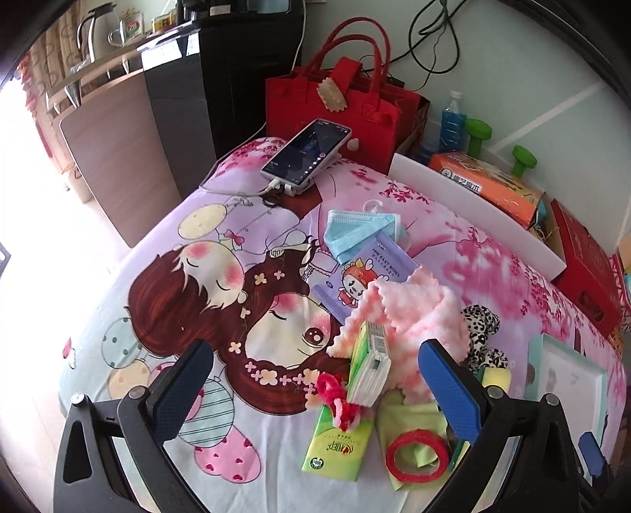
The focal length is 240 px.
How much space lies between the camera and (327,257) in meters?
0.29

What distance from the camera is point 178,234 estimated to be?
0.27 meters

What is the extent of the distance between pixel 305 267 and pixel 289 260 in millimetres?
20

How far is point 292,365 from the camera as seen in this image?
0.22 meters

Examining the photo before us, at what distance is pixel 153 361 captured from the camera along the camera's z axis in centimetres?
20.1

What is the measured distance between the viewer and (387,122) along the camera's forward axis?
13.35 inches

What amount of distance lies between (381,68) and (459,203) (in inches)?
11.23

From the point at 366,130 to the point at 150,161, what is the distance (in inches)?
26.46

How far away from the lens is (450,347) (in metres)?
0.17

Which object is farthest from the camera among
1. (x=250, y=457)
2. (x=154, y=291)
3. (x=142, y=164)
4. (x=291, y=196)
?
(x=142, y=164)

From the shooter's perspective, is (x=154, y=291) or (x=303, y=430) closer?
(x=303, y=430)

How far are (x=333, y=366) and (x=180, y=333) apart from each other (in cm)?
16.1

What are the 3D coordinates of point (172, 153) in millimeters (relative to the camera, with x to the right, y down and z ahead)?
(-438, -364, 591)

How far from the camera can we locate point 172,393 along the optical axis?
0.07 m

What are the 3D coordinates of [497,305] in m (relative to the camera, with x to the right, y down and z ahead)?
(0.253, 0.047, 0.264)

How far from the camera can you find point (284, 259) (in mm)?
276

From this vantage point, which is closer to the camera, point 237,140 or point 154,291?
point 154,291

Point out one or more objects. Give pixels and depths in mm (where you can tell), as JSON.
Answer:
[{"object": "pink-white fluffy cloth", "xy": [410, 315], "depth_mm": 216}, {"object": "blue face mask", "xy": [357, 233], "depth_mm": 272}, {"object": "red bag", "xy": [335, 107], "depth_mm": 383}, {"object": "stand", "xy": [328, 163]}, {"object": "green cloth", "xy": [414, 418], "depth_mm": 171}, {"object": "wipes pack", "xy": [370, 276], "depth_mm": 247}]
